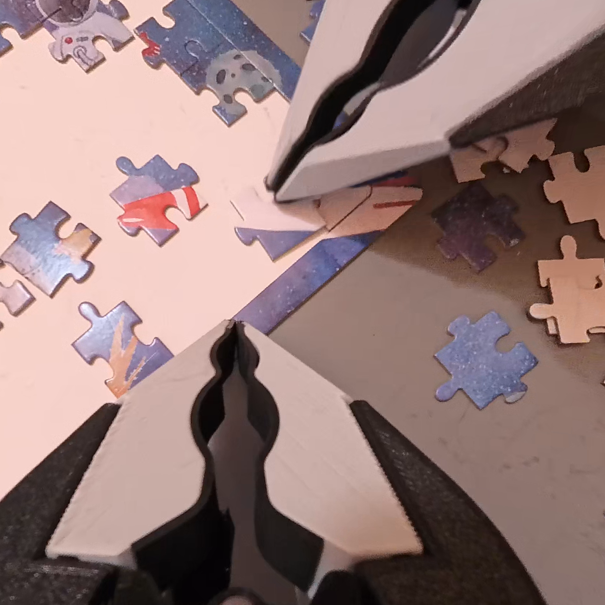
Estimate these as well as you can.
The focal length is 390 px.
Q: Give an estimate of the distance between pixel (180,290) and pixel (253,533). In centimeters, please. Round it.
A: Roughly 10 centimeters in a straight line.
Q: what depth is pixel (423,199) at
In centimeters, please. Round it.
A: Pixel (423,199) sits about 18 centimeters away.
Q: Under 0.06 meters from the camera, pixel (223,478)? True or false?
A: false
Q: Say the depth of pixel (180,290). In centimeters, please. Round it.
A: 16 centimeters or so.
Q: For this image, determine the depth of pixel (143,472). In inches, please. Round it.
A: Around 3 inches.
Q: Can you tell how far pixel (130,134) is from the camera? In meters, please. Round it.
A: It's roughly 0.17 meters from the lens.
